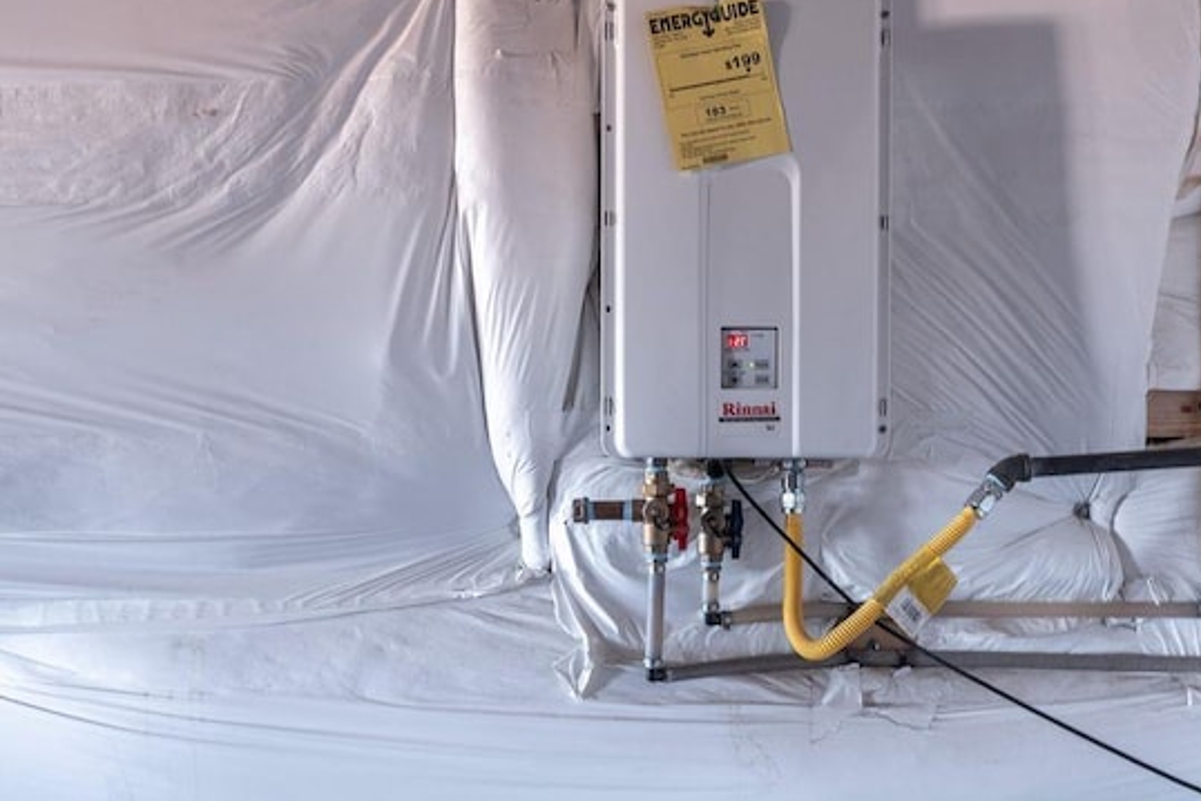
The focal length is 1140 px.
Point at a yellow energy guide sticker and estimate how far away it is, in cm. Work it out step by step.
Pixel: (717, 81)
Opposite edges: (702, 7), (735, 161)
Apparent size = sqrt((735 - 702)^2 + (161 - 7)^2) = 157 px
Real size ≈ 19.4 cm
Distance from the camera = focal length * real size / apparent size = 1140 * 19.4 / 157 = 140.9 cm
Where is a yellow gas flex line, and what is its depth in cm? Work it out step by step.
Pixel: (876, 601)
Opposite edges: (784, 621), (976, 520)
Apparent size = sqrt((976 - 784)^2 + (621 - 520)^2) = 217 px
Real size ≈ 27.5 cm
Distance from the camera = focal length * real size / apparent size = 1140 * 27.5 / 217 = 144.5 cm
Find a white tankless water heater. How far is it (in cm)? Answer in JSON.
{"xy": [744, 219], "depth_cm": 142.5}
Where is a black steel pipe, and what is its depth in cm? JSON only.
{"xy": [1164, 458], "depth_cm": 149.2}
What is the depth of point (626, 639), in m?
1.570
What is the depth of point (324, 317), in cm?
156.5
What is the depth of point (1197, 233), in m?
1.647
